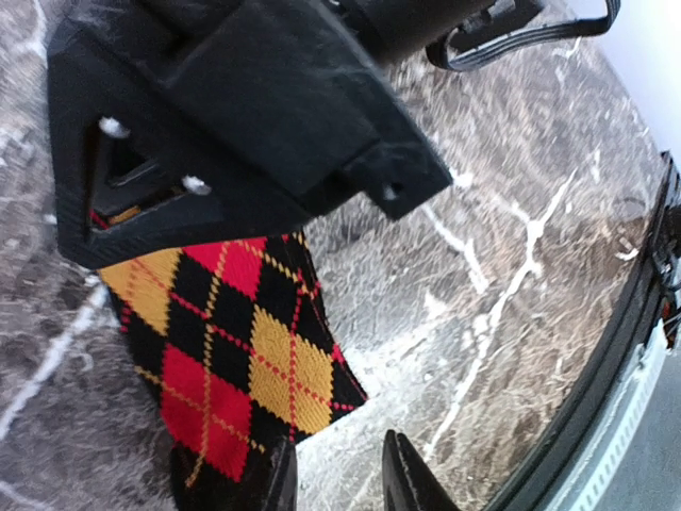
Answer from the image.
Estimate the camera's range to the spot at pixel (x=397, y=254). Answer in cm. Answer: Its depth is about 18.1 centimeters.
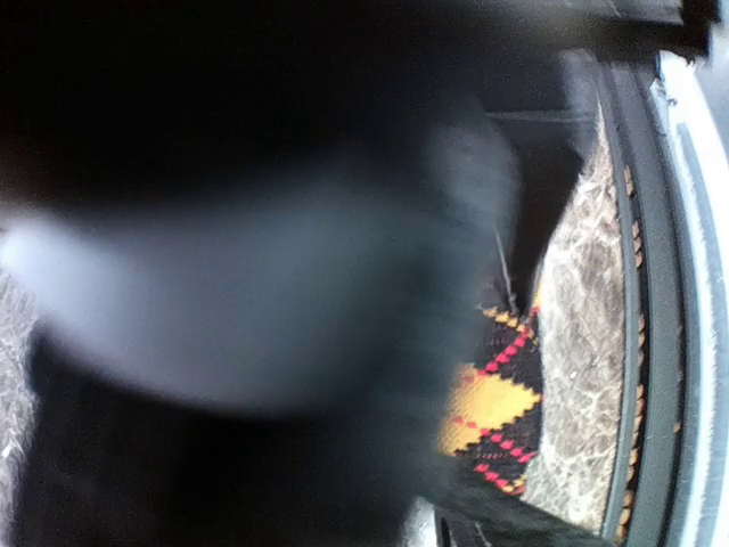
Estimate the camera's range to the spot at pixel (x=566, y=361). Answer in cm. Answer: Its depth is about 14.2 centimeters.
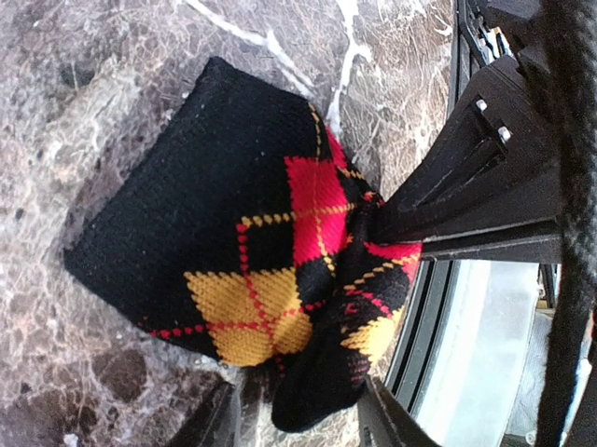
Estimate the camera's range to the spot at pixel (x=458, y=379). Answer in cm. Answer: Its depth is about 21.6 centimeters.
